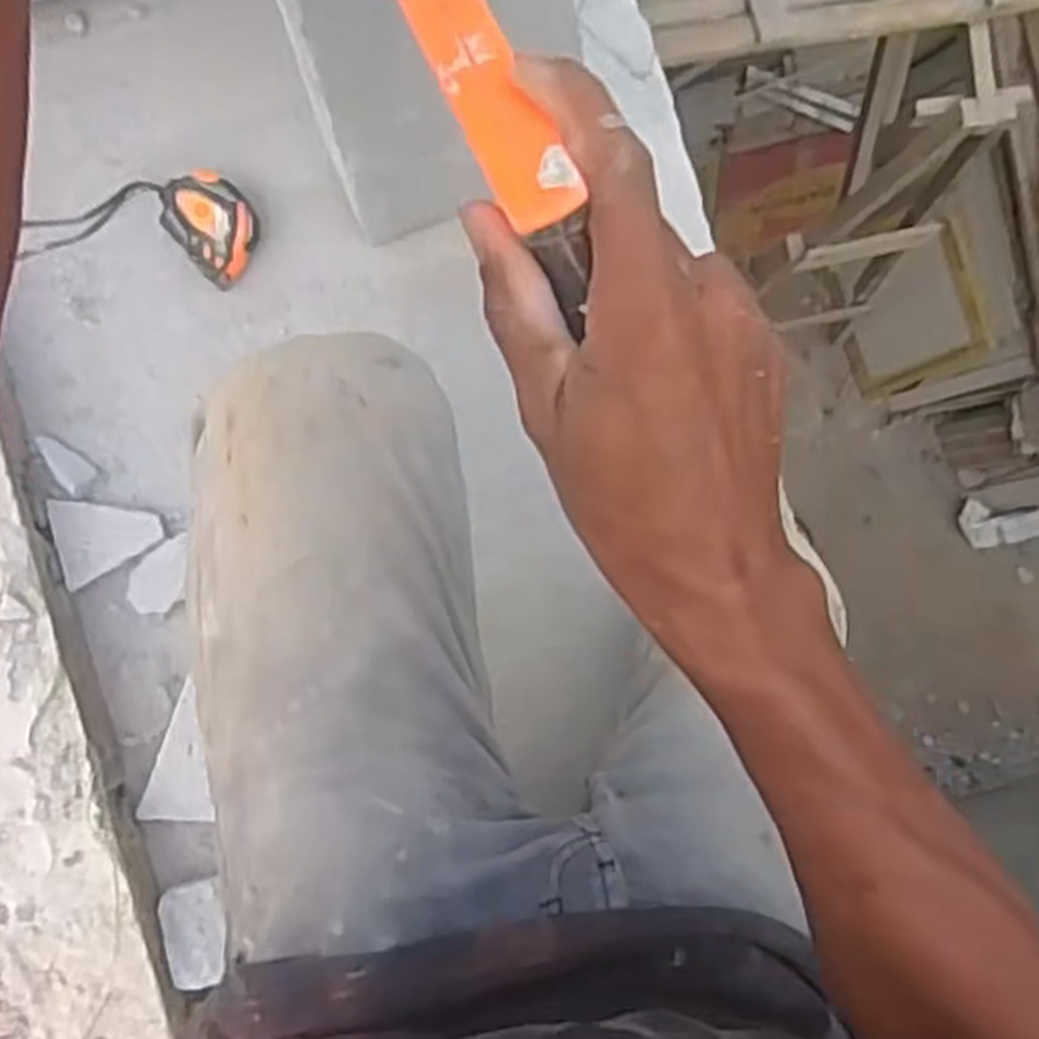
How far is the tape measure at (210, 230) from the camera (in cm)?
76.3
